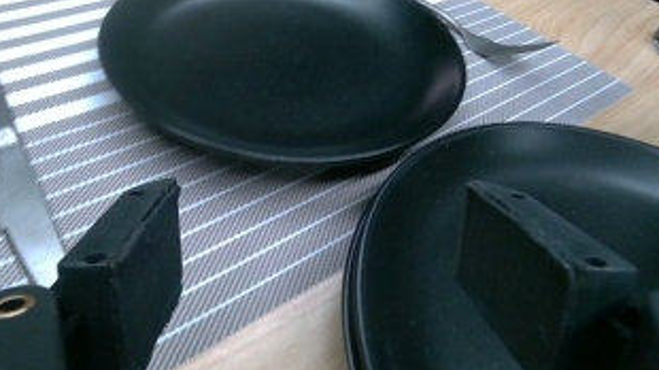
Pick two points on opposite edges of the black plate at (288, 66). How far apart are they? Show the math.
Real span ≈ 20.6 cm
Edges: (100, 52), (465, 69)
Span in the image = √((465 − 100)² + (69 − 52)²) = 365 px
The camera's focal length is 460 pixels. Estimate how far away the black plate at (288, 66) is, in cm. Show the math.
Distance = focal length × real span / span in the image = 460 × 20.6 / 365 = 26.0 cm
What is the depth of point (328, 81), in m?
0.279
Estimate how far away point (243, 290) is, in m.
0.191
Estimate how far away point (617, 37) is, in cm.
37.7
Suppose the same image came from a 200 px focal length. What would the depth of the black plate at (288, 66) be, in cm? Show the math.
Distance = focal length × real span / span in the image = 200 × 20.6 / 365 = 11.3 cm
